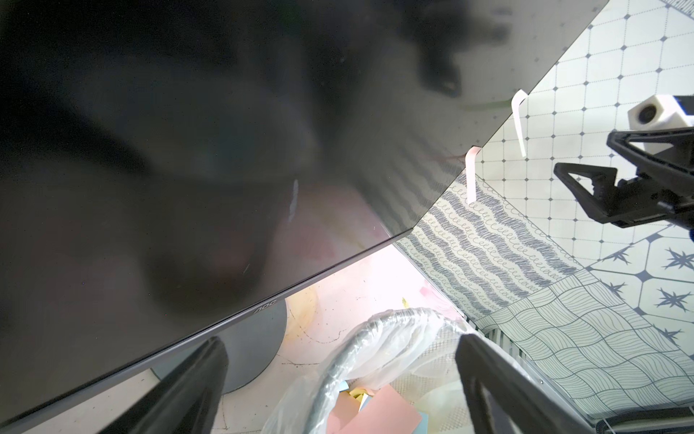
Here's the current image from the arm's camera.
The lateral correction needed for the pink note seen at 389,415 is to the right.
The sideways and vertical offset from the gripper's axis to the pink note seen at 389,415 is 4.9cm to the right and 20.8cm down.
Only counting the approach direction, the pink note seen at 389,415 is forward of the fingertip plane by 7.6cm.
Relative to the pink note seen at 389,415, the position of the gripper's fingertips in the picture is higher.
